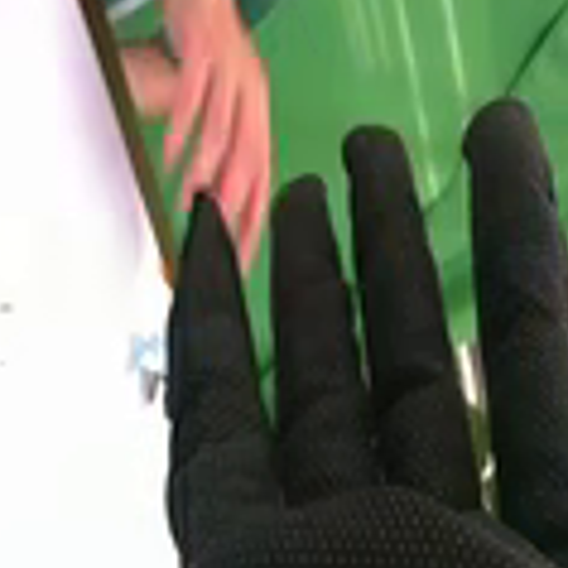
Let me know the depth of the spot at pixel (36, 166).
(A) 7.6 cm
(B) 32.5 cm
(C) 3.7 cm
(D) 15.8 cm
(B) 32.5 cm
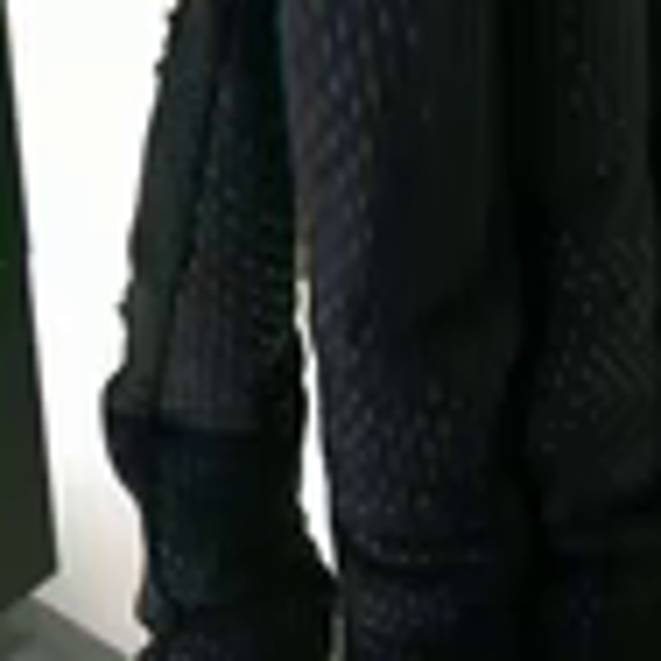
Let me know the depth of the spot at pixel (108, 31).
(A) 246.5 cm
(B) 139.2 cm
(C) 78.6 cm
(A) 246.5 cm
